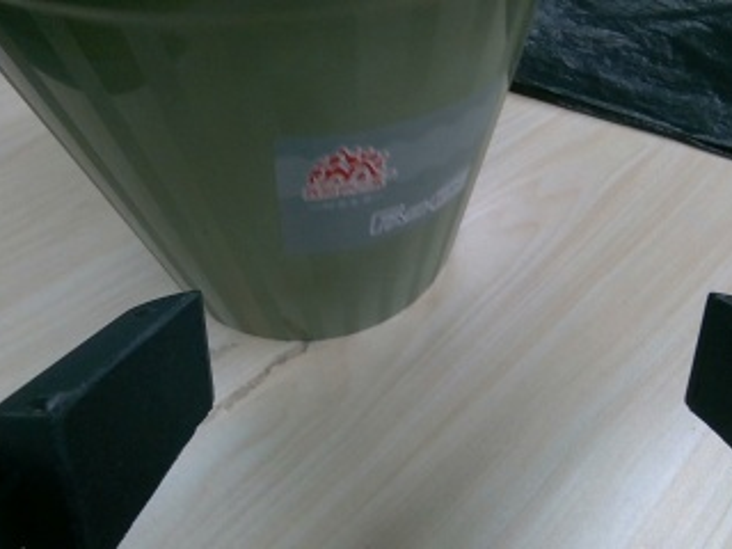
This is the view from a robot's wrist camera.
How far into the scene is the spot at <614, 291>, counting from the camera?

26 centimeters from the camera.

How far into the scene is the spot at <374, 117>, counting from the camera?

14 centimeters from the camera.

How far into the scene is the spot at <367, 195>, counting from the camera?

16 centimeters from the camera.

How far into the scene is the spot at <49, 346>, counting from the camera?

25 centimeters from the camera.

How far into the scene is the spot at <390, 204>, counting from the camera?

17 centimeters from the camera.

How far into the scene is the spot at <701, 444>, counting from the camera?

21 centimeters from the camera.

